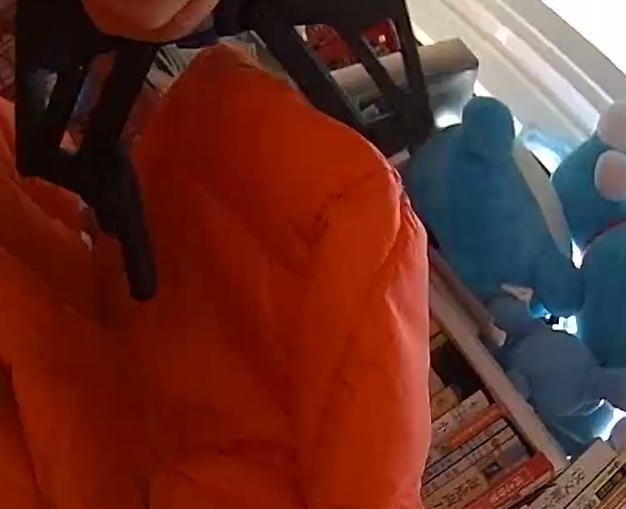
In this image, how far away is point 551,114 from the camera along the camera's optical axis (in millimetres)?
815

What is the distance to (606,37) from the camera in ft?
2.828

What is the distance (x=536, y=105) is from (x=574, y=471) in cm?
49.1

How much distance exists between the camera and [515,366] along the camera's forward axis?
0.532 m

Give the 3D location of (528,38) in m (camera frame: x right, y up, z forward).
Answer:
(0.278, 0.296, 0.841)

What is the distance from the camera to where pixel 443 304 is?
1.777 ft

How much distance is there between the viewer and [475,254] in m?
0.562

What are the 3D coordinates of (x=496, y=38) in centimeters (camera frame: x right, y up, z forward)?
(24.4, 30.3, 87.5)

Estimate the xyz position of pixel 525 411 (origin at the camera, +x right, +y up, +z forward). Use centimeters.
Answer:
(16.3, -11.6, 49.2)

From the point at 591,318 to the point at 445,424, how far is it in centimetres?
15.7

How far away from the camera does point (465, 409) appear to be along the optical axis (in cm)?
51.6

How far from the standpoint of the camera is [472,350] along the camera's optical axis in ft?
1.713

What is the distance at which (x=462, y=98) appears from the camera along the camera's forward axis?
63.6cm

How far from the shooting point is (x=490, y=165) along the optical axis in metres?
0.563
